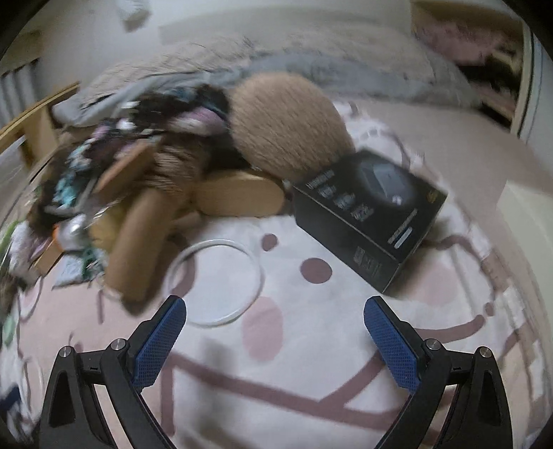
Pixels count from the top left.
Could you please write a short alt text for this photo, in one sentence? A gripper reaches over a patterned sheet scattered with assorted objects, including a black box and a fuzzy brown item.
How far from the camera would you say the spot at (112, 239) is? about 163 millimetres
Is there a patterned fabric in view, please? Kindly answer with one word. Yes
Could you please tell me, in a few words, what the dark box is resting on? The patterned sheet
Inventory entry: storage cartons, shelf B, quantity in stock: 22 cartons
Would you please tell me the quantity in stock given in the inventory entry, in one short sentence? The quantity in stock is 22 cartons.
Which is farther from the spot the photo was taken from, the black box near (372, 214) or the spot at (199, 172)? the spot at (199, 172)
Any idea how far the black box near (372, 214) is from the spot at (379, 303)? about 66 millimetres
